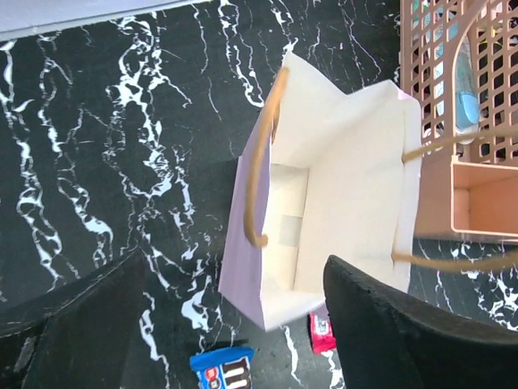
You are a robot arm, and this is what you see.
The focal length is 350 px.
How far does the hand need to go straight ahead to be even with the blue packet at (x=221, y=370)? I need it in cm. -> ~2.2 cm
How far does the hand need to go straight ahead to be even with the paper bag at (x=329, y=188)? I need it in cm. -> ~14.3 cm
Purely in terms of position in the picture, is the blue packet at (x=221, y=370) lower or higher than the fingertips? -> lower
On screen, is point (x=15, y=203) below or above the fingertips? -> above
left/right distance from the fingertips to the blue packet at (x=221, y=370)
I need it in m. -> left: 0.012 m
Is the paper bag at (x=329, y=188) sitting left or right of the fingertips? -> right
